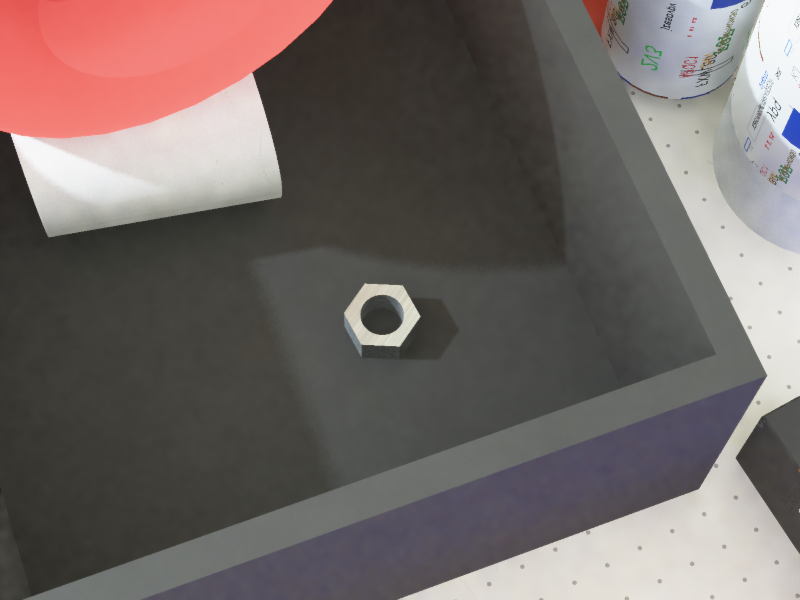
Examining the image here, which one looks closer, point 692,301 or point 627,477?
point 692,301

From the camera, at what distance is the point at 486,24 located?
0.657 metres

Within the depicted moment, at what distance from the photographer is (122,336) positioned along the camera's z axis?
645 millimetres

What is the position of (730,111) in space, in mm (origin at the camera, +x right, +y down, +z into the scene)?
(131, -74, 651)

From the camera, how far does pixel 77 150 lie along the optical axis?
0.599 meters

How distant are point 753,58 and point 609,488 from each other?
0.170 metres

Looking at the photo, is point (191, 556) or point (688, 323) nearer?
point (191, 556)

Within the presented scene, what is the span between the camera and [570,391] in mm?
639

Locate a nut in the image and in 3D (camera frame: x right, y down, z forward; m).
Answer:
(382, 300), at (-0.007, 0.000, 0.644)

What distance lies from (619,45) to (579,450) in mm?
225

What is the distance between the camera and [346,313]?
2.086 feet

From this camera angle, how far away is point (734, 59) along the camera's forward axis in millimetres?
676

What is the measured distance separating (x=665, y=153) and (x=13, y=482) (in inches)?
11.60

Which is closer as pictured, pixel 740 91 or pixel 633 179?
pixel 633 179

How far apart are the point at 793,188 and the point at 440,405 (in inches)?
6.23

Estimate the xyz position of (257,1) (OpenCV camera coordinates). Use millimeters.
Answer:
(-51, -107, 589)

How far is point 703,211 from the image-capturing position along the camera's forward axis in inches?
26.59

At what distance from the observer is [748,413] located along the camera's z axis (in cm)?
64.0
